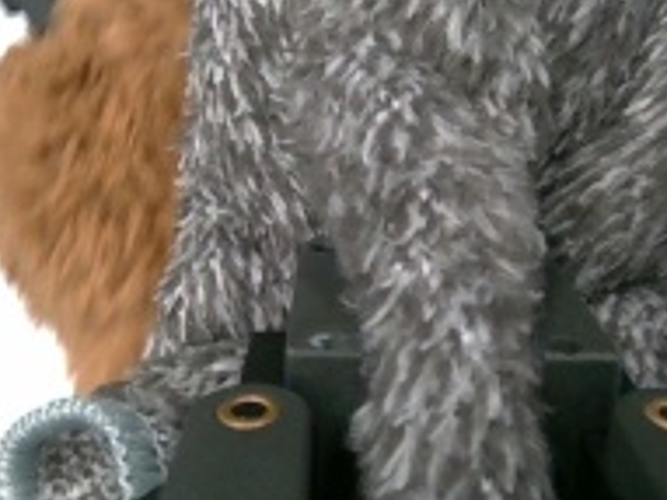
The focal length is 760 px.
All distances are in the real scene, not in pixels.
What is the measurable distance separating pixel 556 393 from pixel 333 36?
0.153 feet

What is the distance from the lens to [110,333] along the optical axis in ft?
0.505

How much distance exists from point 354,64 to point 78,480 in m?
0.059

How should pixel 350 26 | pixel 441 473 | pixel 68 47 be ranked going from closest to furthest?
pixel 441 473 → pixel 350 26 → pixel 68 47

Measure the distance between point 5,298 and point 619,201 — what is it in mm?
206

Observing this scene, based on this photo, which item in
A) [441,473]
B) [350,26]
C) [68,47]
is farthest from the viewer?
[68,47]

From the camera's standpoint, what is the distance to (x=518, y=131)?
0.084m

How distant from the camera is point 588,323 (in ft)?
0.267

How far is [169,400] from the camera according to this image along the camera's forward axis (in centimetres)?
9.3

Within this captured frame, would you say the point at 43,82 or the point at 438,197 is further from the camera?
the point at 43,82

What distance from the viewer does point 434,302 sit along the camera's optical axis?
0.072m

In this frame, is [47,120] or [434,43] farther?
[47,120]

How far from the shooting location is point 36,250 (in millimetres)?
156

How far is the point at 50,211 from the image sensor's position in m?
0.155

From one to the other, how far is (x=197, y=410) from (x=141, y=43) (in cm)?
10.5

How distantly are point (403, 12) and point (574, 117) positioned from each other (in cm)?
2.5

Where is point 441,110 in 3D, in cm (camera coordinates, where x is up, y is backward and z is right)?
(1.5, -8.1, 1.2)

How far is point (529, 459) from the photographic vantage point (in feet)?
0.218

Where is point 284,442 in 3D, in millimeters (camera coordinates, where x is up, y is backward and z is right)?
(-17, -67, -4)

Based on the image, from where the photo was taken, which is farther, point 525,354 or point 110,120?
point 110,120

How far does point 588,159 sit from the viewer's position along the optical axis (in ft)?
0.308

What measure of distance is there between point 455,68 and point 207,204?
38 millimetres

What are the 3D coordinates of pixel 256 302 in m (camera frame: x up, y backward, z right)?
(-0.007, -0.098, -0.010)
